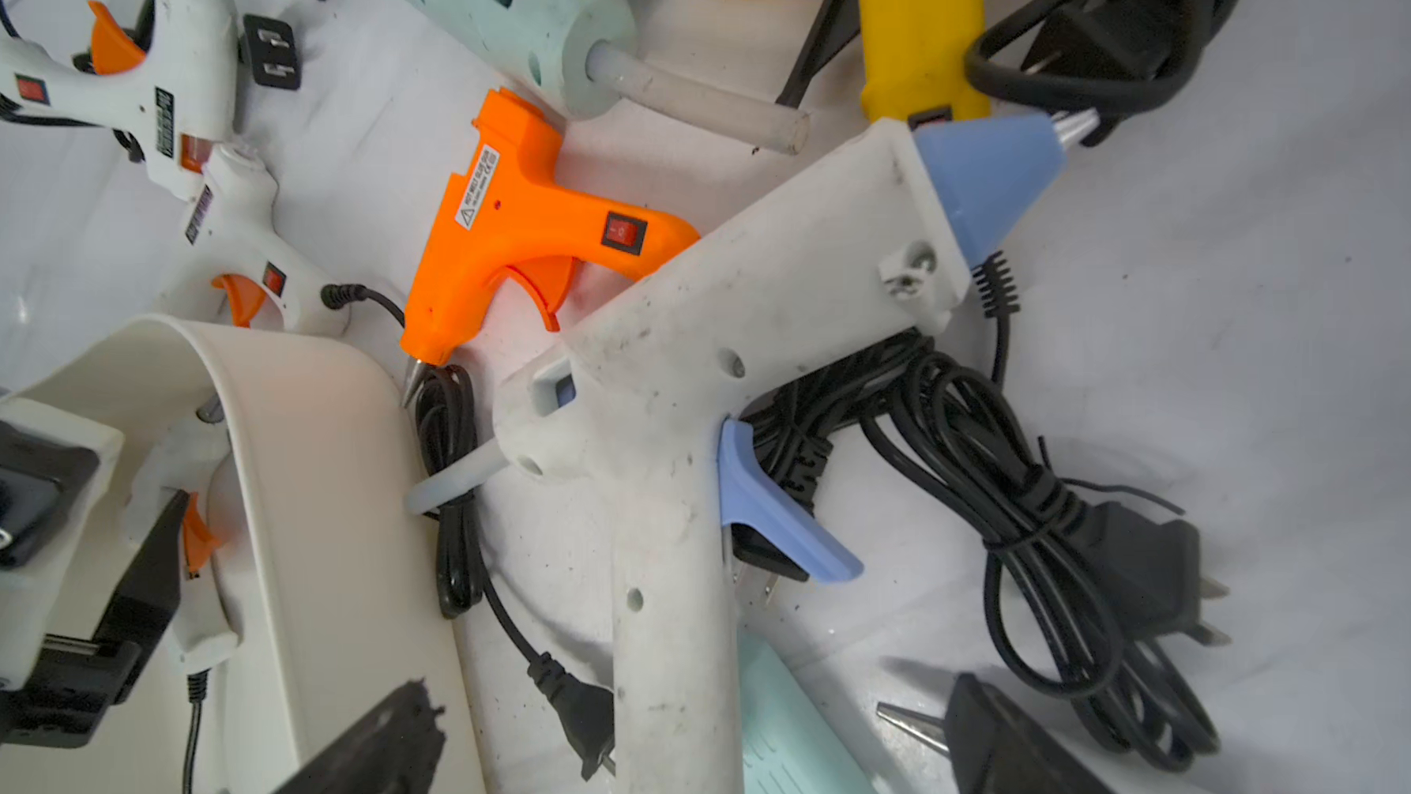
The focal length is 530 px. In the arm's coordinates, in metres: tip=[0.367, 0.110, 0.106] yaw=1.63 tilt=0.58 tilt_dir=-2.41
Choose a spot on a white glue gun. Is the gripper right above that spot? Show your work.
White glue gun: at (239, 263)
Spot straight below the gripper: (797, 581)
Error right in the image ≈ -0.273 m
Error up in the image ≈ 0.111 m
Image right, in the arm's axes = (cos(yaw), sin(yaw)) = (cos(1.63), sin(1.63)) = (-0.059, 0.998)
Image up, in the arm's axes = (-sin(yaw), cos(yaw)) = (-0.998, -0.059)
Move = error right × image right + error up × image up = -0.273 × (-0.059, 0.998) + 0.111 × (-0.998, -0.059) = (-0.095, -0.279) m
Target = tip + move = (0.367, 0.110) + (-0.095, -0.279) = (0.272, -0.169) m
Length of the move = √((-0.095)² + (-0.279)²) = 0.295 m
Lined up (within 0.02 m)? 0.295 ≥ 0.02, so no
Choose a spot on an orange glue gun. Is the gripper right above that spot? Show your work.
Orange glue gun: at (513, 227)
Spot straight below the gripper: (797, 581)
Error right in the image ≈ -0.102 m
Error up in the image ≈ 0.109 m
Image right, in the arm's axes = (cos(yaw), sin(yaw)) = (cos(1.63), sin(1.63)) = (-0.059, 0.998)
Image up, in the arm's axes = (-sin(yaw), cos(yaw)) = (-0.998, -0.059)
Move = error right × image right + error up × image up = -0.102 × (-0.059, 0.998) + 0.109 × (-0.998, -0.059) = (-0.103, -0.108) m
Target = tip + move = (0.367, 0.110) + (-0.103, -0.108) = (0.264, 0.002) m
Length of the move = √((-0.103)² + (-0.108)²) = 0.149 m
Lined up (within 0.02 m)? 0.149 ≥ 0.02, so no
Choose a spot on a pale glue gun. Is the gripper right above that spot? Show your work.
Pale glue gun: at (160, 95)
Spot straight below the gripper: (797, 581)
Error right in the image ≈ -0.310 m
Error up in the image ≈ 0.188 m
Image right, in the arm's axes = (cos(yaw), sin(yaw)) = (cos(1.63), sin(1.63)) = (-0.059, 0.998)
Image up, in the arm's axes = (-sin(yaw), cos(yaw)) = (-0.998, -0.059)
Move = error right × image right + error up × image up = -0.310 × (-0.059, 0.998) + 0.188 × (-0.998, -0.059) = (-0.169, -0.320) m
Target = tip + move = (0.367, 0.110) + (-0.169, -0.320) = (0.198, -0.210) m
Length of the move = √((-0.169)² + (-0.320)²) = 0.362 m
Lined up (within 0.02 m)? 0.362 ≥ 0.02, so no
